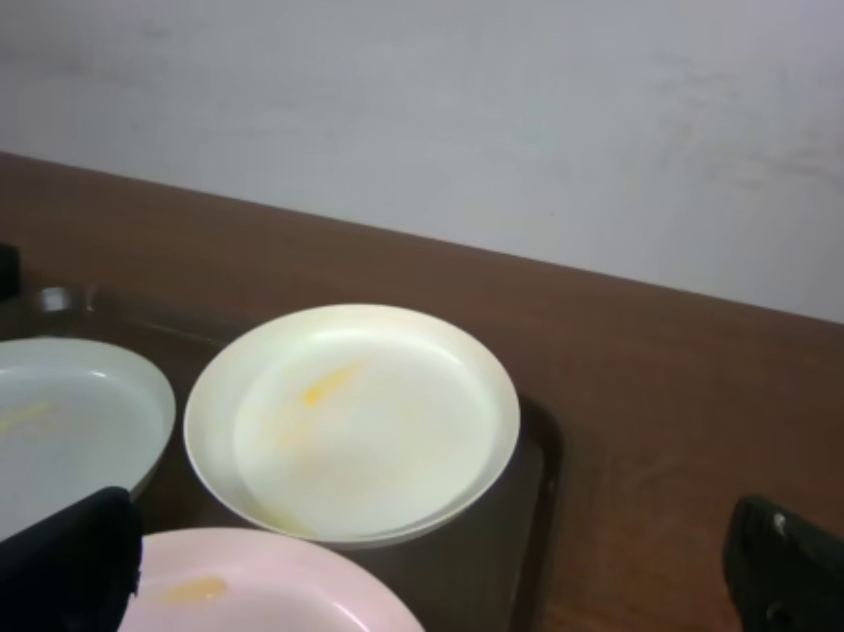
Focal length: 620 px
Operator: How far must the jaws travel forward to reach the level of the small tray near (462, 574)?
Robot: 13.9 centimetres
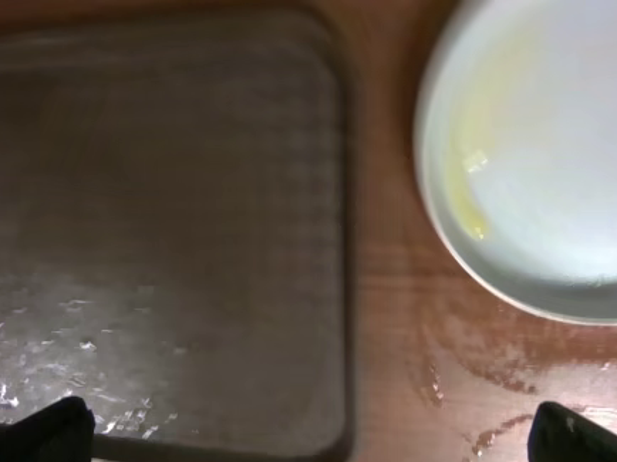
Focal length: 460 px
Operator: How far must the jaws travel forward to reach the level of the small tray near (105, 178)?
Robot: 22.5 centimetres
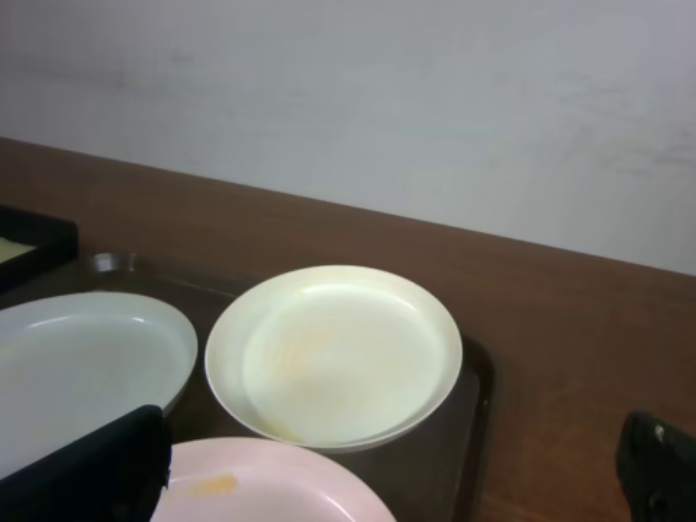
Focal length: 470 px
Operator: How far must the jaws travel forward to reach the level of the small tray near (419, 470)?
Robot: 14.0 centimetres
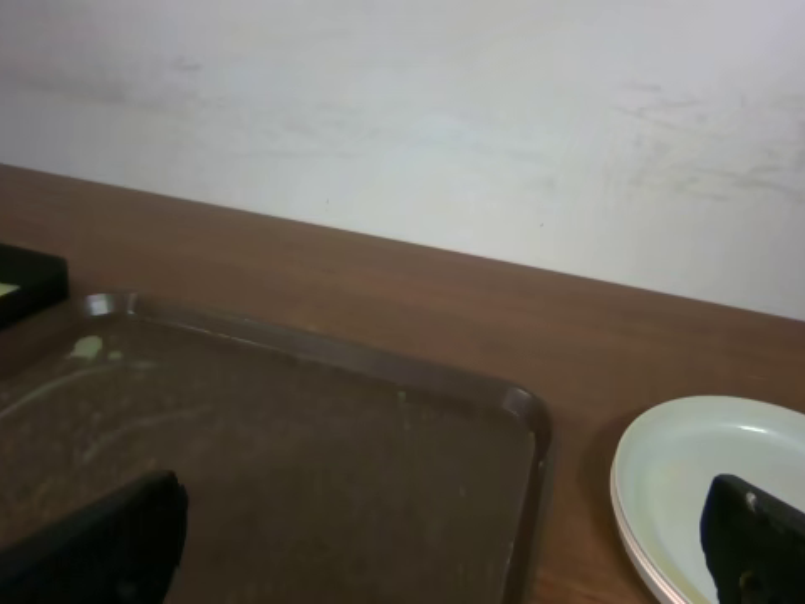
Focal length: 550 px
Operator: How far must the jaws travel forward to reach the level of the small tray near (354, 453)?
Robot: 20.1 centimetres
